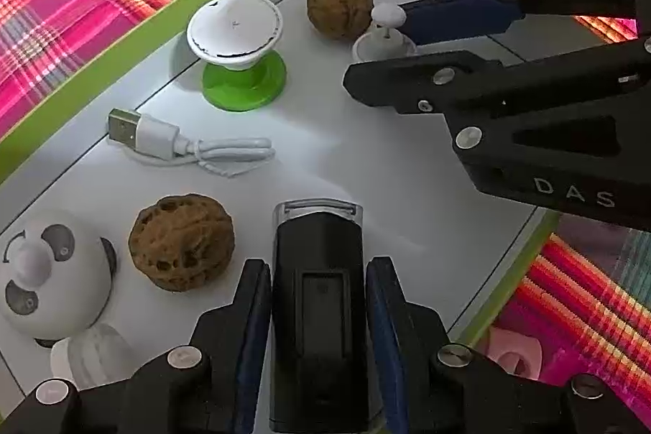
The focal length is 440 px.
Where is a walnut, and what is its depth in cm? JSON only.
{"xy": [179, 240], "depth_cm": 11.9}
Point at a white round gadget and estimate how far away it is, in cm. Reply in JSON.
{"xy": [55, 272], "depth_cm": 11.8}
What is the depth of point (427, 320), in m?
0.091
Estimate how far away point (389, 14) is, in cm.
15.0
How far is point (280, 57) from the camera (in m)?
0.175
